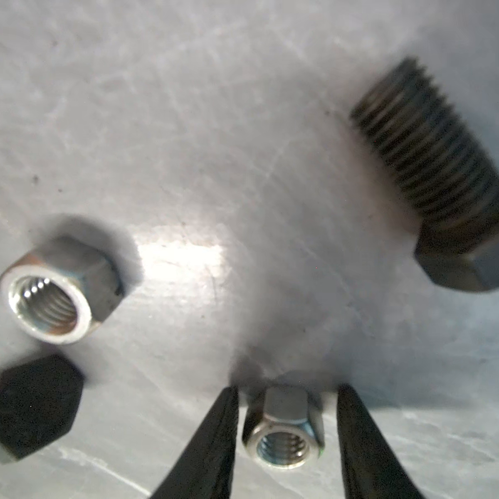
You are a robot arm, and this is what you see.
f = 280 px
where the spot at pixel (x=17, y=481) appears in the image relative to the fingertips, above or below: below
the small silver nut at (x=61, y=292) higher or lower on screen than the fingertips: higher
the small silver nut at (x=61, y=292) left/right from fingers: left: 5.9 centimeters
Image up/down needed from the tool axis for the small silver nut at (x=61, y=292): up
